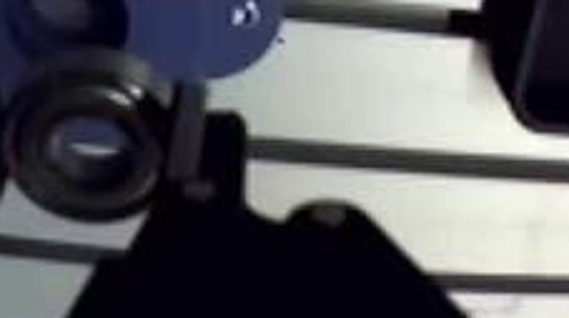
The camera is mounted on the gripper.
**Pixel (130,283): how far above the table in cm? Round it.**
approximately 17 cm

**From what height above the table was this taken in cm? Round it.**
approximately 26 cm

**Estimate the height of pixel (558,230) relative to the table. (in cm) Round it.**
approximately 0 cm

